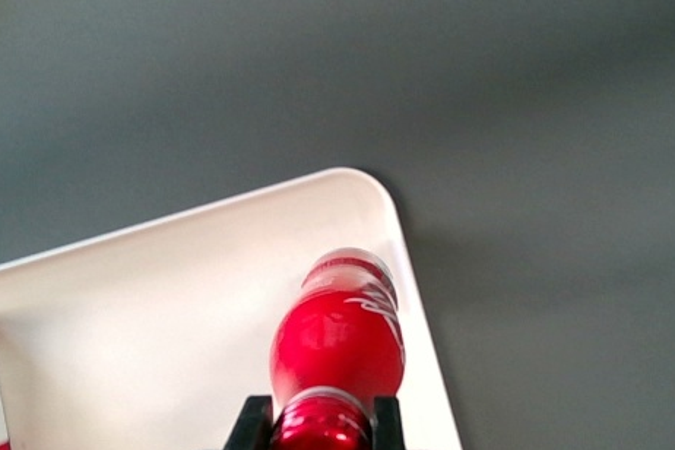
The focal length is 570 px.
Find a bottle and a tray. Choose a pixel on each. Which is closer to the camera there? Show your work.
Bottle: pixel (338, 349), depth ≈ 17.7 cm
Tray: pixel (130, 335), depth ≈ 38.1 cm
Comparison: 17.7 < 38.1
Closer: bottle
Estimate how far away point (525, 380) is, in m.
0.37
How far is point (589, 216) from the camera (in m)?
0.36
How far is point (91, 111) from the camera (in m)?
0.38
